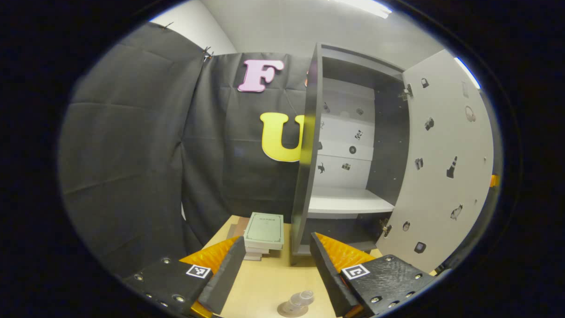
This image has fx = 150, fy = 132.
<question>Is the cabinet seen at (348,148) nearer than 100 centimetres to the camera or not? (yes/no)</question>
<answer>yes</answer>
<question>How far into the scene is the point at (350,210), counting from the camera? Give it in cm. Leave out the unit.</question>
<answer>44.7</answer>
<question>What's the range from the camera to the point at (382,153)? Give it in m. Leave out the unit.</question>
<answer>0.605</answer>
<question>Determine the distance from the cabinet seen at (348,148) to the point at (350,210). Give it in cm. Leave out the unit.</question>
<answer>38.9</answer>
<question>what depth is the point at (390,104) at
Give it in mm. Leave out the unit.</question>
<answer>526</answer>
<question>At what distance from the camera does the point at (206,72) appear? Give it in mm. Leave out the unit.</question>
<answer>843</answer>
